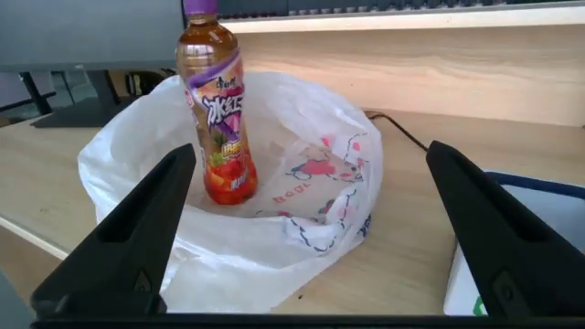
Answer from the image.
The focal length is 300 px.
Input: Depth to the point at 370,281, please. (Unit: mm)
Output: The camera is separated from the point at 370,281 by 260 mm.
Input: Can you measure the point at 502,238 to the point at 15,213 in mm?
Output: As the crow flies, the point at 502,238 to the point at 15,213 is 539 mm.
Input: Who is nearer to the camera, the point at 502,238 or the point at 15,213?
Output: Looking at the point at 502,238 and the point at 15,213, what sits nearer the lens is the point at 502,238.
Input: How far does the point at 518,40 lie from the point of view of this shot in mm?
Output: The range from the camera to the point at 518,40 is 451 mm.
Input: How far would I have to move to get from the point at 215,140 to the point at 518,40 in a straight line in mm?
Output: The actual distance between the point at 215,140 and the point at 518,40 is close to 478 mm.
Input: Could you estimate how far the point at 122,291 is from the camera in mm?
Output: From the viewpoint of this photo, the point at 122,291 is 67 mm away.
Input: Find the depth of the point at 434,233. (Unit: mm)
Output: Looking through the camera, the point at 434,233 is about 299 mm away.
